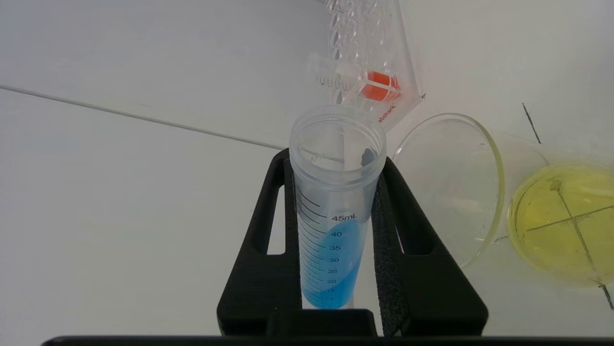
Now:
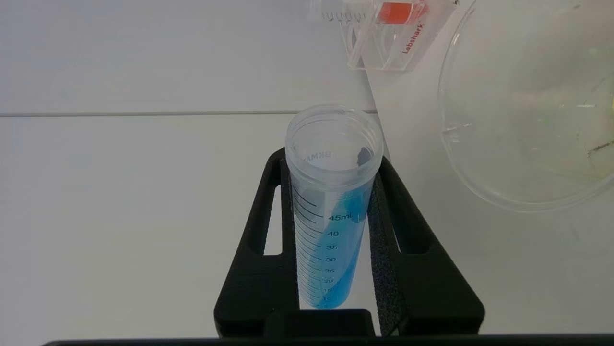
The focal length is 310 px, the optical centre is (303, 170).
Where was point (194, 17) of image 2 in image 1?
[201, 40]
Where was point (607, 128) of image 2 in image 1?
[503, 225]
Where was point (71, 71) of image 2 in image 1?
[72, 60]
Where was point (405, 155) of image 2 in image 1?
hidden
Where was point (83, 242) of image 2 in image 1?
[44, 226]
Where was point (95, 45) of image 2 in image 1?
[102, 42]
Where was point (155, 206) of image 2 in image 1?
[125, 206]
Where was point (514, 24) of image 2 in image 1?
[459, 128]
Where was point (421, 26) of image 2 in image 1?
[393, 107]
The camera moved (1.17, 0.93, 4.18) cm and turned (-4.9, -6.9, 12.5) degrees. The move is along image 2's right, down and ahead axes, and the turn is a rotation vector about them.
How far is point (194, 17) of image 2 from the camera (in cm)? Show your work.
In image 1: (201, 40)
Lens distortion: small
With the camera's turn undone = (201, 40) rotated by (4.9, 6.9, -12.5) degrees = (210, 35)
Parallax in y = 35 − 17 = 18 px
Pixels from centre = 35 − 170 = -135 px
Depth = (focal length × move down − pixels from centre × move ahead) ÷ parallax = (310 × 0.93 − (-135) × 4.18) ÷ 18 = (288.3 − (-564.3)) ÷ 18 = 852.6 ÷ 18 = 47.4 cm
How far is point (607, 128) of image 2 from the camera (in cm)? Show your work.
In image 1: (503, 225)
Lens distortion: small
With the camera's turn undone = (503, 225) rotated by (4.9, 6.9, -12.5) degrees = (564, 149)
Parallax in x = 564 − 607 = -43 px
Pixels from centre = 564 − 303 = 261 px
Depth = (focal length × move right − pixels from centre × move ahead) ÷ parallax = (310 × 1.17 − 261 × 4.18) ÷ (-43) = (362.7 − 1090.98) ÷ (-43) = -728.28 ÷ (-43) = 16.9 cm
